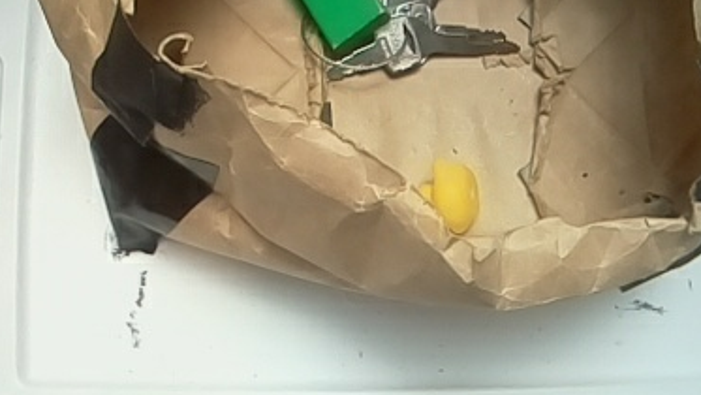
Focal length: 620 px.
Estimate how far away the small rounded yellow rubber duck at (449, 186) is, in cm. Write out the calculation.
True span ≈ 3.0 cm
Endpoints: (434, 167), (475, 219)
Span in pixels = √((475 - 434)² + (219 - 167)²) = 66 px
Depth = focal length × true span / span in pixels = 620 × 3.0 / 66 = 28.2 cm
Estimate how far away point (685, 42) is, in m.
0.28
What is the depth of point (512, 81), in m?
0.30
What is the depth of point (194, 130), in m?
0.19
